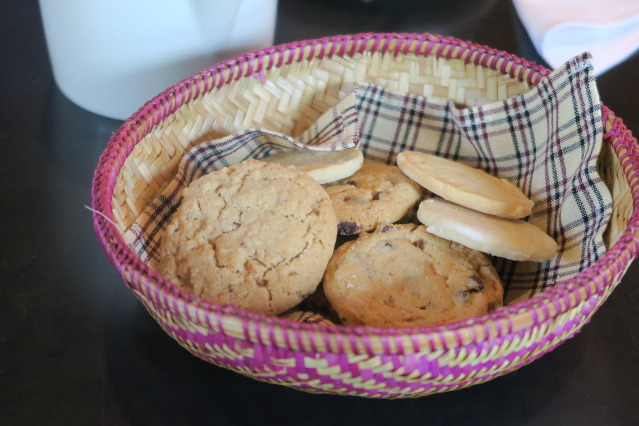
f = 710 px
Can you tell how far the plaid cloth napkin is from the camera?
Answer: I'd say 0.334 meters.
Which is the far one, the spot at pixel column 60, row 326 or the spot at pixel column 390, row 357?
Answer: The spot at pixel column 60, row 326 is the more distant one.
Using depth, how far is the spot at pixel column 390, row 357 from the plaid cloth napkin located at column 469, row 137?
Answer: It's about 0.146 meters.
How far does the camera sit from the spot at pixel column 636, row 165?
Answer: Somewhere near 0.274 meters.
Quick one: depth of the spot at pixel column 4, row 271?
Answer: Roughly 0.301 meters from the viewpoint.
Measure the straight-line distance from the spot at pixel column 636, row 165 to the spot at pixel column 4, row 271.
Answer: It comes to 0.260 meters.
